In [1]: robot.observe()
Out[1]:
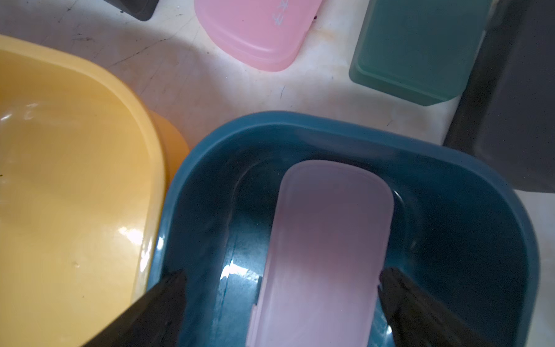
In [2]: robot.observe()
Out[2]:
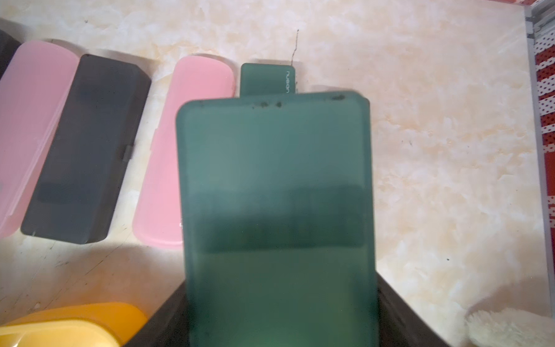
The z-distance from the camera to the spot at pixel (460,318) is 259 millimetres.
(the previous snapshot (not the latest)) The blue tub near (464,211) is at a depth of 117 millimetres.
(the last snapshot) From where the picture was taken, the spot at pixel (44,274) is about 242 millimetres away.
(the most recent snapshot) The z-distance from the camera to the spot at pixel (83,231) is 228 millimetres.
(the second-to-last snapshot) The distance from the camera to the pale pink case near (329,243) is 139 millimetres.
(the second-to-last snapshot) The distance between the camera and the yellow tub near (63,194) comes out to 157 millimetres.
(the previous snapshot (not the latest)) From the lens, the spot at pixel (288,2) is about 139 millimetres away.
